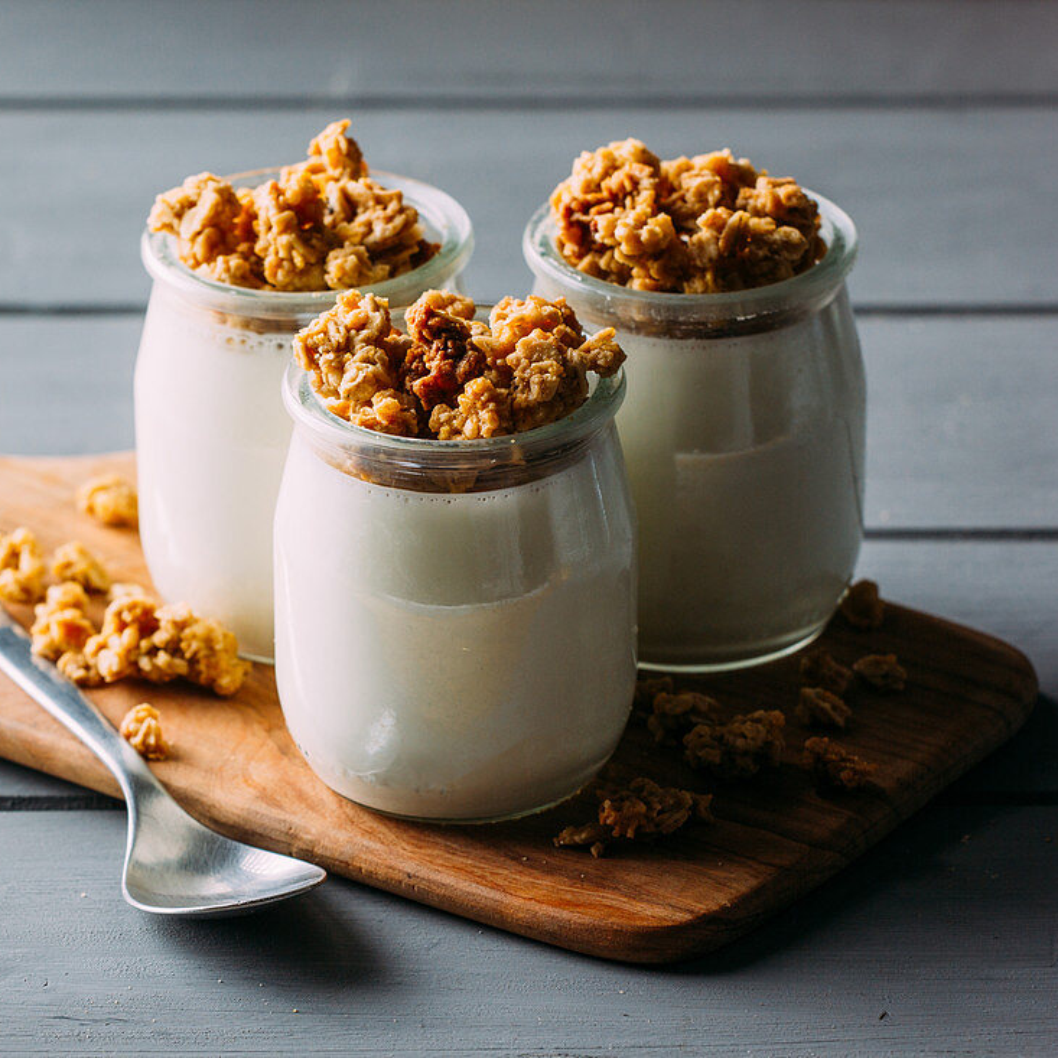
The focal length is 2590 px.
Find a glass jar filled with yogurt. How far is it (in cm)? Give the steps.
Position in the image: (455, 606)
Opposite edges: (445, 442), (468, 820)
Size in pixels = √((468 − 445)² + (820 − 442)²) = 379 px
Real size ≈ 7.0 cm
Depth = focal length × real size ÷ size in pixels = 2590 × 7.0 ÷ 379 = 47.8 cm
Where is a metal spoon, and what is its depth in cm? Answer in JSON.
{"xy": [152, 811], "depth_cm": 50.5}
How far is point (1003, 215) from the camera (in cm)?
76.8
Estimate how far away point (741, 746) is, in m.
0.502
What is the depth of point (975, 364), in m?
0.682
